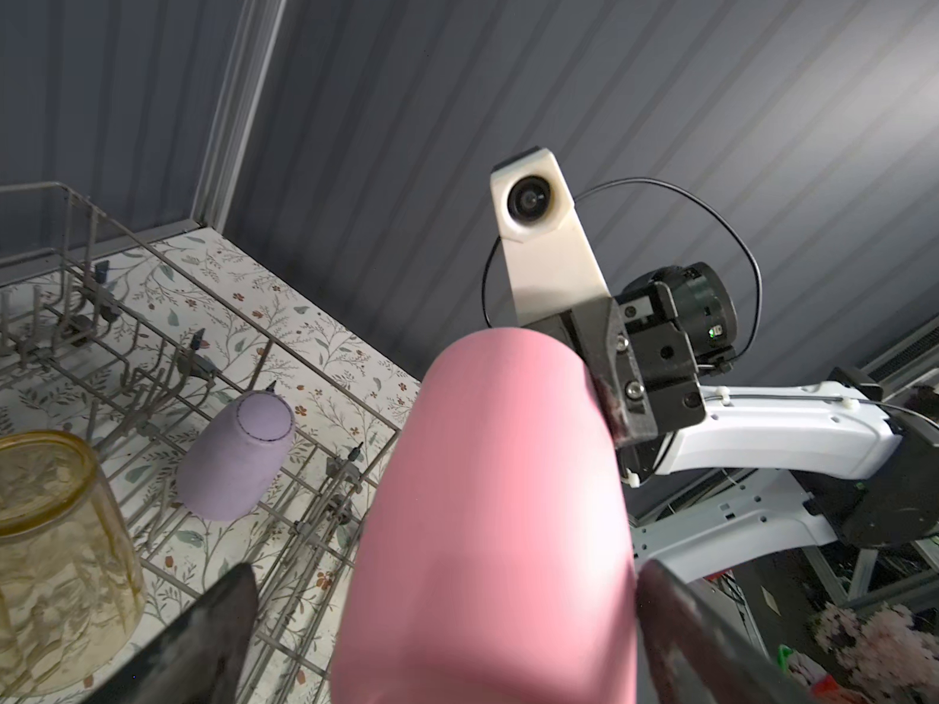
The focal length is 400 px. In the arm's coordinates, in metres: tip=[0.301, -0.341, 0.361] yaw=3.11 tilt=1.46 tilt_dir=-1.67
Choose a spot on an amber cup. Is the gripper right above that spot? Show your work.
Amber cup: at (31, 556)
Going straight down, the gripper lands at: (445, 580)
Gap right in the picture ≈ -0.129 m
Gap up in the picture ≈ 0.056 m
Picture right, in the arm's axes = (cos(yaw), sin(yaw)) = (cos(3.11), sin(3.11)) = (-1.000, 0.032)
Picture up, in the arm's axes = (-sin(yaw), cos(yaw)) = (-0.032, -1.000)
Move = gap right · picture right + gap up · picture up = -0.129 · (-1.000, 0.032) + 0.056 · (-0.032, -1.000) = (0.127, -0.060) m
Target = tip + move = (0.301, -0.341) + (0.127, -0.060) = (0.428, -0.401) m
Length of the move = √(0.127² + (-0.060)²) = 0.140 m
Lined up (within 0.02 m)? 0.140 ≥ 0.02, so no
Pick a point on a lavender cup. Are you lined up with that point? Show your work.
Lavender cup: at (245, 455)
Going straight down, the gripper lands at: (445, 580)
Gap right in the picture ≈ -0.065 m
Gap up in the picture ≈ 0.170 m
Picture right, in the arm's axes = (cos(yaw), sin(yaw)) = (cos(3.11), sin(3.11)) = (-1.000, 0.032)
Picture up, in the arm's axes = (-sin(yaw), cos(yaw)) = (-0.032, -1.000)
Move = gap right · picture right + gap up · picture up = -0.065 · (-1.000, 0.032) + 0.170 · (-0.032, -1.000) = (0.060, -0.172) m
Target = tip + move = (0.301, -0.341) + (0.060, -0.172) = (0.361, -0.513) m
Length of the move = √(0.060² + (-0.172)²) = 0.182 m
Lined up (within 0.02 m)? 0.182 ≥ 0.02, so no
